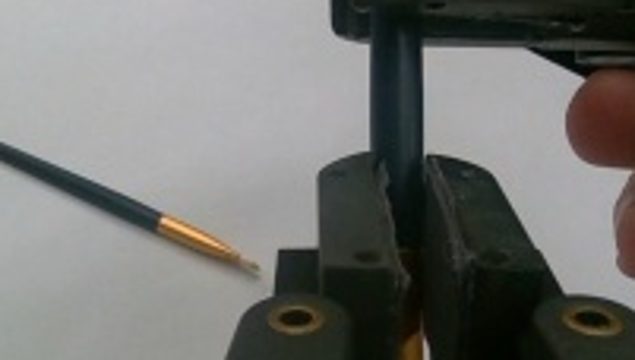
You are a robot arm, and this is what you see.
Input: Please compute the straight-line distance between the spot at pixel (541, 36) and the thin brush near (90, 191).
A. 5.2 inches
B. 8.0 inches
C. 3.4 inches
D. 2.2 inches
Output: B.
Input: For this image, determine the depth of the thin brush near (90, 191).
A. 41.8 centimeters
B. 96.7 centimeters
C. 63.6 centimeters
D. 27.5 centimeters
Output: D.
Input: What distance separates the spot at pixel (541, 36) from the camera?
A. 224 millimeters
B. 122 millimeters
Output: B.
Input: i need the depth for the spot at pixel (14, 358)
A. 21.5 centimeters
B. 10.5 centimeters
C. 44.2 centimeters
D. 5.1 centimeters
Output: A.
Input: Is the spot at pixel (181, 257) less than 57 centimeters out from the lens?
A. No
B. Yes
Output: B.
